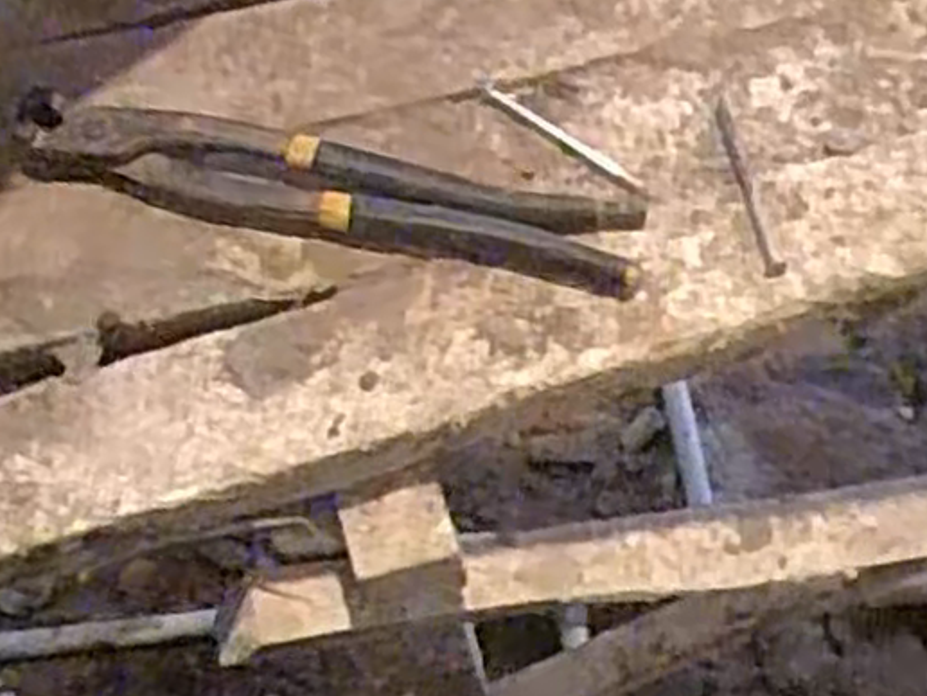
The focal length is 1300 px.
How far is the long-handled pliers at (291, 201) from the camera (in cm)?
45.5
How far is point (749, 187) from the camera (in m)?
0.469
